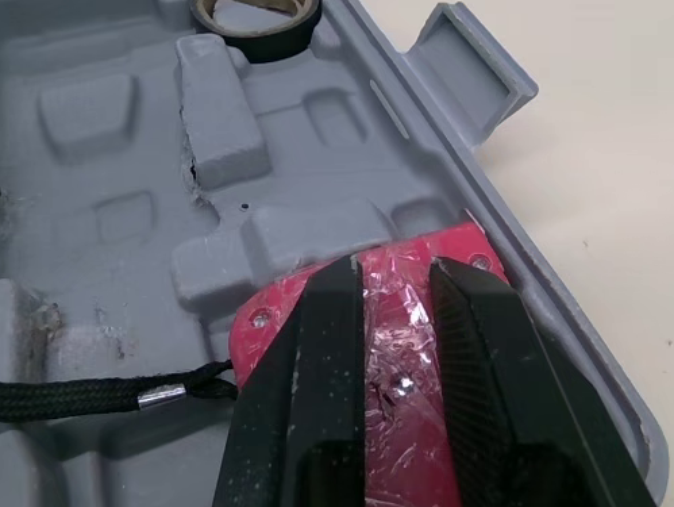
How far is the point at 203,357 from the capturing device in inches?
4.35

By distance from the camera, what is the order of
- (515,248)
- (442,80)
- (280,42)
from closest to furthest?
(515,248) < (442,80) < (280,42)

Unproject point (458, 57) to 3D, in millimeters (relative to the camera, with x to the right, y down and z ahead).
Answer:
(32, -51, 133)

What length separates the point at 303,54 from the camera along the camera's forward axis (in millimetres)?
167

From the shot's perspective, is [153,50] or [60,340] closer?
[60,340]

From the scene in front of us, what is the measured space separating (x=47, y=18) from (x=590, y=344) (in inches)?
7.34

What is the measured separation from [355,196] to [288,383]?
0.238ft

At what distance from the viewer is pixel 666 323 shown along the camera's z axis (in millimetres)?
125

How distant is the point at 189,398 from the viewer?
0.350 ft

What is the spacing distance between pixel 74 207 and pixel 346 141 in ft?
0.236

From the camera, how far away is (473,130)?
13.0cm

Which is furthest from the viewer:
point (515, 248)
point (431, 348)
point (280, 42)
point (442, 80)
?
point (280, 42)

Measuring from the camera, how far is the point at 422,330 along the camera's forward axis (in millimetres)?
96

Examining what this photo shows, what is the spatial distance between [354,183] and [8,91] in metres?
0.111

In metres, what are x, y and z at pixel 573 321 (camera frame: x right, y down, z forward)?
(0.047, 0.013, 0.103)

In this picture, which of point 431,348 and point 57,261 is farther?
point 57,261

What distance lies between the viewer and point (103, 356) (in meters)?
0.110

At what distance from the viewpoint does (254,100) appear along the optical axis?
6.01 inches

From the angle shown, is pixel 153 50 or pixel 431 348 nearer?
pixel 431 348

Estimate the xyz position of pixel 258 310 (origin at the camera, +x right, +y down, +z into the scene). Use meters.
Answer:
(-0.015, 0.011, 0.106)

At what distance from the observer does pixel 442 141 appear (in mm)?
131

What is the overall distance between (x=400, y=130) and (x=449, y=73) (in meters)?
0.020

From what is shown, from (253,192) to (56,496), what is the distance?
0.075 m
